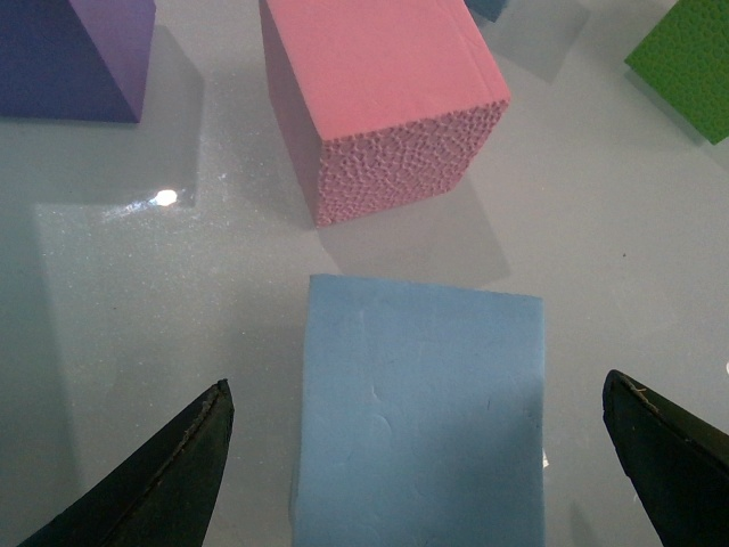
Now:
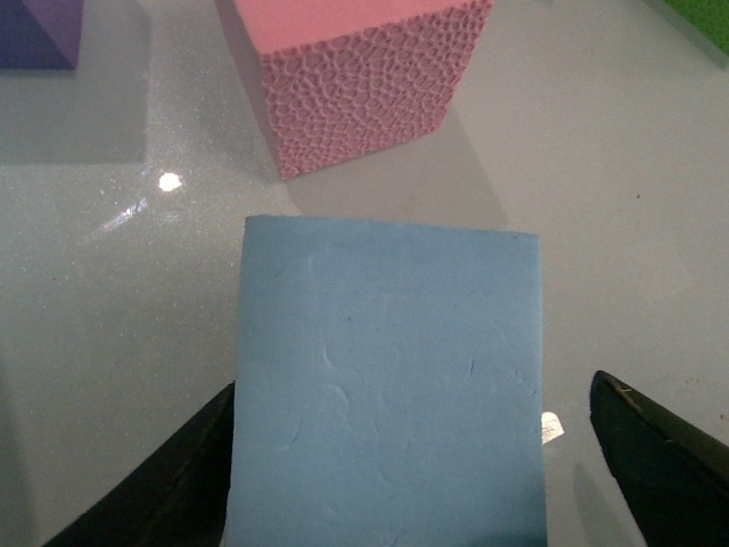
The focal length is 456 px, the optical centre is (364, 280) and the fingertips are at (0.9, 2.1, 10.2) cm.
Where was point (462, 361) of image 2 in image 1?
[481, 399]
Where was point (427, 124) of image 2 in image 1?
[444, 186]
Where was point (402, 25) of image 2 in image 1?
[436, 119]
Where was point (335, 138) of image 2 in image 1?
[367, 197]
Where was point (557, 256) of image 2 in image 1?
[554, 304]
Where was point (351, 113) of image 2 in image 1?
[384, 179]
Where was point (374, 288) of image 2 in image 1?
[412, 338]
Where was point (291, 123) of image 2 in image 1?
[334, 187]
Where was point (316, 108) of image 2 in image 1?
[357, 176]
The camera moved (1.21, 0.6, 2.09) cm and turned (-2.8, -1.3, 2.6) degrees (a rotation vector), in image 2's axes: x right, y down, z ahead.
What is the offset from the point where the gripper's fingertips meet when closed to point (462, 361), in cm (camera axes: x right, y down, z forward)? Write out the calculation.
Match in image 1: (481, 399)
Lens distortion: small
Corrected for the turn = (481, 399) rotated by (2.8, 1.3, -2.6) degrees = (495, 371)
Shift in x = 495 − 462 = 33 px
Pixels from centre = 495 − 364 = 131 px
Depth = (focal length × move right − pixels from centre × move ahead) ÷ shift = (456 × 1.21 − 131 × 2.09) ÷ 33 = (551.76 − 273.79) ÷ 33 = 277.97 ÷ 33 = 8.4 cm
Right of the camera = (x − centre x) × depth ÷ focal length = (462 − 364) × 8.4 ÷ 456 = 1.8 cm
Down from the camera = (y − centre y) × depth ÷ focal length = (361 − 280) × 8.4 ÷ 456 = 1.5 cm
Offset = (right, down, depth) − fingertips = (1.8, 1.5, 8.4) − (0.9, 2.1, 10.2) = (0.9, -0.6, -1.8) cm
If I closed now, would that point be between the fingertips? maybe
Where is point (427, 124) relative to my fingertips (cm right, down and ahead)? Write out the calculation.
Match in image 1: (444, 186)
Lens distortion: small
Corrected for the turn = (444, 186) rotated by (2.8, 1.3, -2.6) degrees = (451, 158)
Shift in y = 158 − 124 = 34 px
Pixels from centre = 158 − 280 = -122 px
Depth = (focal length × move down − pixels from centre × move ahead) ÷ shift = (456 × 0.6 − (-122) × 2.09) ÷ 34 = (273.6 − (-254.98)) ÷ 34 = 528.58 ÷ 34 = 15.5 cm
Right of the camera = (x − centre x) × depth ÷ focal length = (427 − 364) × 15.5 ÷ 456 = 2.1 cm
Down from the camera = (y − centre y) × depth ÷ focal length = (124 − 280) × 15.5 ÷ 456 = -5.3 cm
Offset = (right, down, depth) − fingertips = (2.1, -5.3, 15.5) − (0.9, 2.1, 10.2) = (1.2, -7.4, 5.3) cm
If I closed now, would that point be between the fingertips? no
